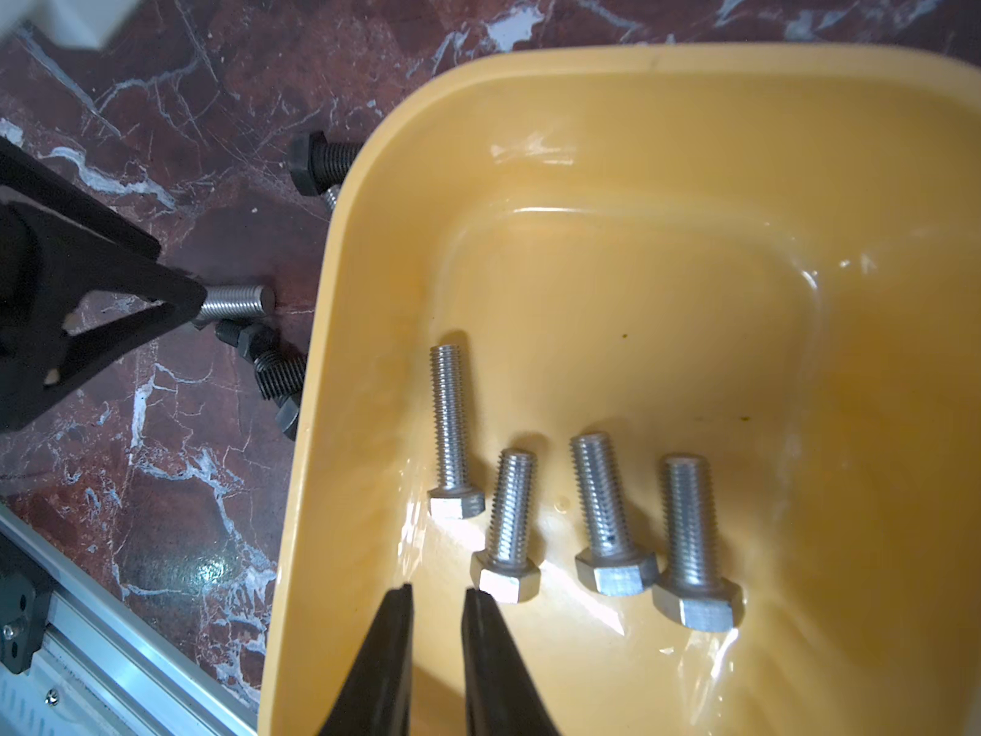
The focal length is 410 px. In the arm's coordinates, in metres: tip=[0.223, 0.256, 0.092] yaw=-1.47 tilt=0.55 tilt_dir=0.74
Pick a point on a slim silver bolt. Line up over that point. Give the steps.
Slim silver bolt: pixel (455, 499)
Spot straight below the gripper: (497, 507)
Offset right in the picture: about -0.016 m
Offset up in the picture: about 0.003 m
Picture right, in the arm's axes = (cos(yaw), sin(yaw)) = (cos(-1.47), sin(-1.47)) = (0.101, -0.995)
Picture up, in the arm's axes = (-sin(yaw), cos(yaw)) = (0.995, 0.101)
Move = offset right * picture right + offset up * picture up = -0.016 * (0.101, -0.995) + 0.003 * (0.995, 0.101) = (0.001, 0.016) m
Target = tip + move = (0.223, 0.256) + (0.001, 0.016) = (0.224, 0.272) m
Length of the move = sqrt(0.001^2 + 0.016^2) = 0.016 m
Already lined up (within 0.02 m)? 0.016 < 0.02, so yes
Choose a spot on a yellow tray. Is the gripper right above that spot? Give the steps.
Yellow tray: pixel (716, 246)
Spot straight below the gripper: (497, 507)
Offset right in the picture: about 0.072 m
Offset up in the picture: about 0.090 m
Picture right, in the arm's axes = (cos(yaw), sin(yaw)) = (cos(-1.47), sin(-1.47)) = (0.101, -0.995)
Picture up, in the arm's axes = (-sin(yaw), cos(yaw)) = (0.995, 0.101)
Move = offset right * picture right + offset up * picture up = 0.072 * (0.101, -0.995) + 0.090 * (0.995, 0.101) = (0.097, -0.063) m
Target = tip + move = (0.223, 0.256) + (0.097, -0.063) = (0.320, 0.193) m
Length of the move = sqrt(0.097^2 + (-0.063)^2) = 0.116 m
Lined up (within 0.02 m)? 0.116 >= 0.02, so no
